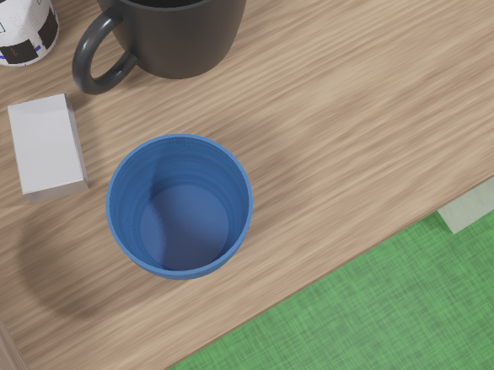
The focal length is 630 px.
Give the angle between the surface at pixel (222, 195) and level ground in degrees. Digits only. 69
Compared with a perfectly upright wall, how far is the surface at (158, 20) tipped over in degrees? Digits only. 0
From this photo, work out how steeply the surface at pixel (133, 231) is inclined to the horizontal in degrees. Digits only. 71
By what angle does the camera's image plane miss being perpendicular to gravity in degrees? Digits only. 18
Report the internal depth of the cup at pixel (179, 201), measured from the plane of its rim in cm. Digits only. 5.3
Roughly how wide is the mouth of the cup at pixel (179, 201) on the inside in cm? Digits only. 7.0
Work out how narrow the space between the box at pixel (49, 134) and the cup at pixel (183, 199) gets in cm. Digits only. 3.0
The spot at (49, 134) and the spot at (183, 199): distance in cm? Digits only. 8.7
